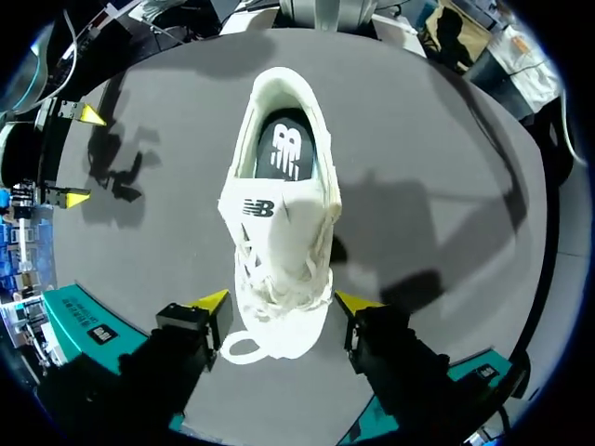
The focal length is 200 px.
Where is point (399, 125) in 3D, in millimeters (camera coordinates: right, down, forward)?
(153, -136, 223)

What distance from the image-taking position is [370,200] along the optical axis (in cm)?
22.8

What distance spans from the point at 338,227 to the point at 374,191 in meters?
0.063

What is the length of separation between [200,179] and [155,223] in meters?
0.101

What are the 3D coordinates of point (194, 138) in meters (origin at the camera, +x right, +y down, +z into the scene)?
(-0.139, -0.121, 0.242)

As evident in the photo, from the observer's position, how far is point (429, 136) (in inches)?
8.64

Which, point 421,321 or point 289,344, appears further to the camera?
point 421,321

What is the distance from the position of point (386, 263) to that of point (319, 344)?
0.468ft

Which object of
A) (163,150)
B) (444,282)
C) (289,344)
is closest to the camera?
(289,344)

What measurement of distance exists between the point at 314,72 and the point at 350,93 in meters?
0.063

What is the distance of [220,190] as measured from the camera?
24.0cm

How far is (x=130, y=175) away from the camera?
0.823ft

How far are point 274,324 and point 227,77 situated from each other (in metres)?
0.345

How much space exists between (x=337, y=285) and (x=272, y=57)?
357mm

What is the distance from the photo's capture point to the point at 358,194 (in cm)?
22.9

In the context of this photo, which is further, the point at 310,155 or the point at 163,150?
the point at 163,150

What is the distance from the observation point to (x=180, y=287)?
24.5 cm

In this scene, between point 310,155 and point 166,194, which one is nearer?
point 310,155

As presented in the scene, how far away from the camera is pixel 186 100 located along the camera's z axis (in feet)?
0.798

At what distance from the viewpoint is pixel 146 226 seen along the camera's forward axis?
0.249 meters

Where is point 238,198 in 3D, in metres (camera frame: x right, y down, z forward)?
(-0.036, -0.016, 0.131)

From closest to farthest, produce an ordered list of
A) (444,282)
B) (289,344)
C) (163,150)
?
(289,344)
(444,282)
(163,150)

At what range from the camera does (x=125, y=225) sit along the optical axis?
0.827 feet
